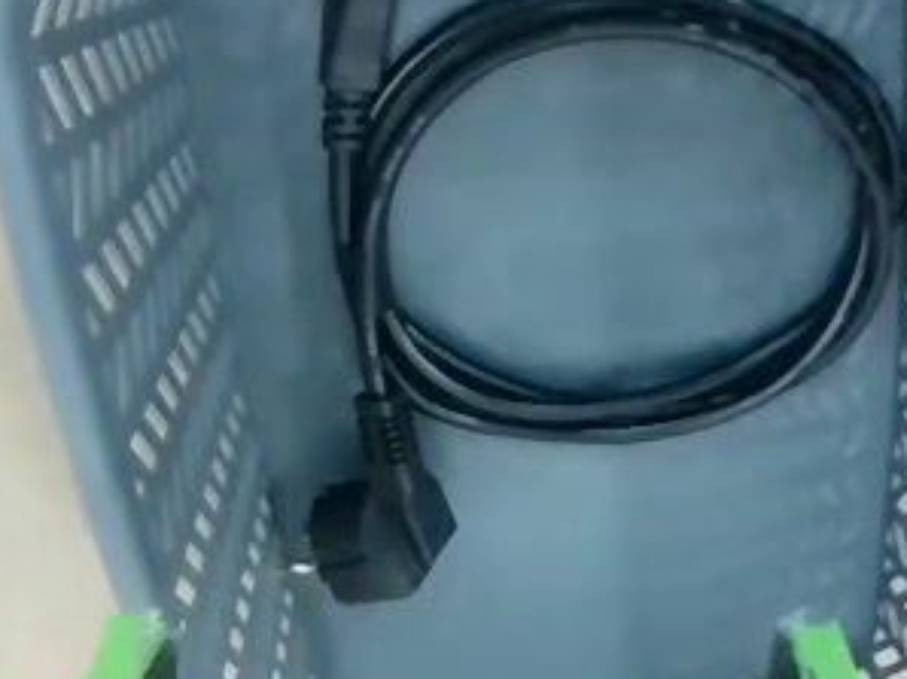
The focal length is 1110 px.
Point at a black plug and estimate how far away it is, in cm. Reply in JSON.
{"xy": [381, 528], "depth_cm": 31.3}
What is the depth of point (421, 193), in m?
0.301
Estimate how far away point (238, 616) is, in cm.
26.3
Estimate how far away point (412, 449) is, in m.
0.315
